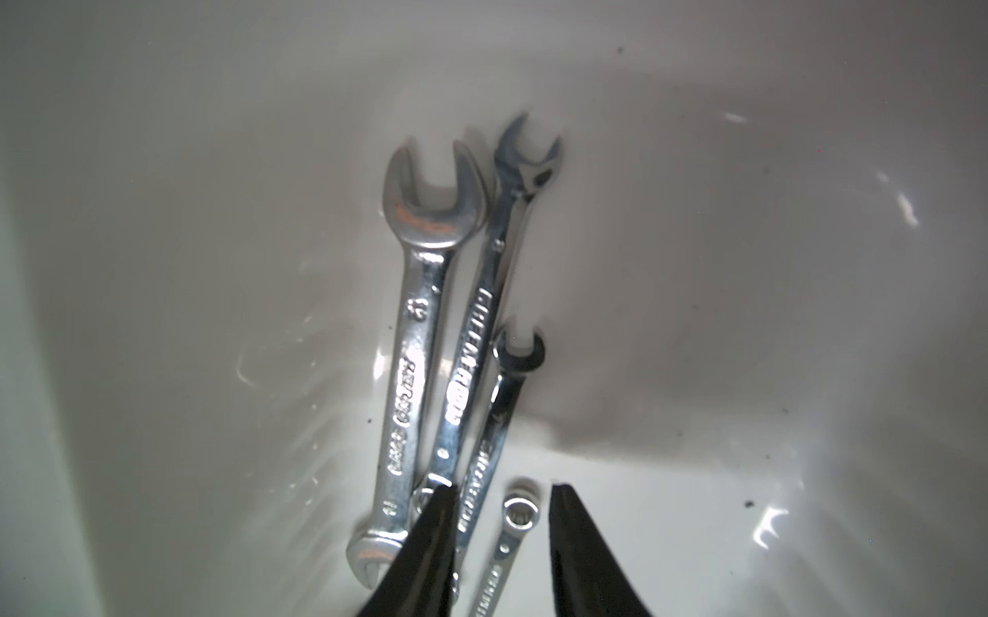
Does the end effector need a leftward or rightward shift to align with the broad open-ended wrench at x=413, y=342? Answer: Should be left.
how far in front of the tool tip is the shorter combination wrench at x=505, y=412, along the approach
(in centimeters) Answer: 2.0 cm forward.
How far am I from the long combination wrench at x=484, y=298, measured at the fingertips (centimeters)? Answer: Estimated at 5.3 cm.
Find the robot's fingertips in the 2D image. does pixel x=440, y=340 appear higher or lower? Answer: Pixel x=440, y=340 is higher in the 2D image.
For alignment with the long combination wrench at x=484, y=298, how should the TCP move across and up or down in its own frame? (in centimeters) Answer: Move the gripper 0.4 cm left and 4.7 cm up.
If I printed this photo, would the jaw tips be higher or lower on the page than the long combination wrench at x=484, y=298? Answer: In the photo, the jaw tips appear lower than the long combination wrench at x=484, y=298.
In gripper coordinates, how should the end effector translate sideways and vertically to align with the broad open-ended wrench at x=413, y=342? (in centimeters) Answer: You'd move 2.5 cm left and 3.3 cm up.
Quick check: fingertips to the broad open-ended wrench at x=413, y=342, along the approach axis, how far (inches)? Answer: Looks like 1.0 in.
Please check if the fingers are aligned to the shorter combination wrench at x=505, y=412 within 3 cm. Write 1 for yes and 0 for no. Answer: 1
